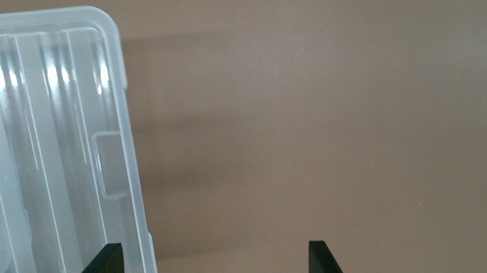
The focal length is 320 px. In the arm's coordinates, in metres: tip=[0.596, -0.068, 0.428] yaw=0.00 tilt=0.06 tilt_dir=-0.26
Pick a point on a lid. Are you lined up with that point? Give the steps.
Lid: pixel (59, 190)
Going straight down, the gripper lands at: (216, 135)
Offset right in the picture ≈ -0.249 m
Offset up in the picture ≈ -0.070 m
Picture right, in the arm's axes = (cos(yaw), sin(yaw)) = (cos(0.00), sin(0.00)) = (1.000, 0.000)
Picture up, in the arm's axes = (-sin(yaw), cos(yaw)) = (0.000, 1.000)
Move = offset right × picture right + offset up × picture up = -0.249 × (1.000, 0.000) + (-0.070) × (0.000, 1.000) = (-0.249, -0.070) m
Goal = tip + move = (0.596, -0.068) + (-0.249, -0.070) = (0.347, -0.138) m
Length of the move = √((-0.249)² + (-0.070)²) = 0.259 m
Lined up (within 0.02 m)? 0.259 ≥ 0.02, so no
